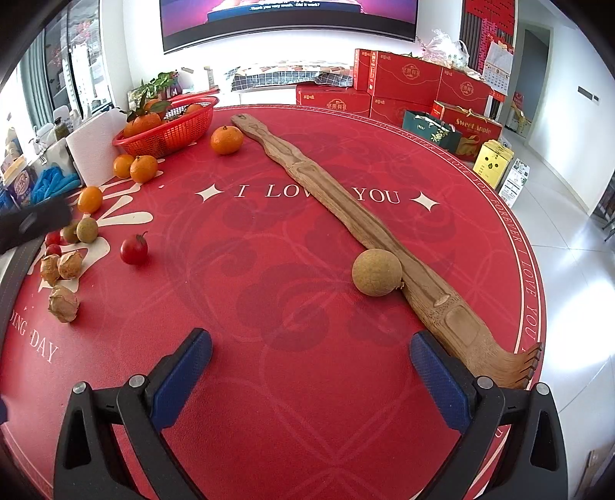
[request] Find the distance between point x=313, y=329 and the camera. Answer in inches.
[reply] 4.7 inches
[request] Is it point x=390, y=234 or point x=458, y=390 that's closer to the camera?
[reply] point x=458, y=390
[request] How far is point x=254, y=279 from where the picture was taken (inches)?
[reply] 5.4 inches
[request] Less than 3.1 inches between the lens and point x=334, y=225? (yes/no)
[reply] no
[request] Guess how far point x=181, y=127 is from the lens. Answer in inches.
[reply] 9.0 inches
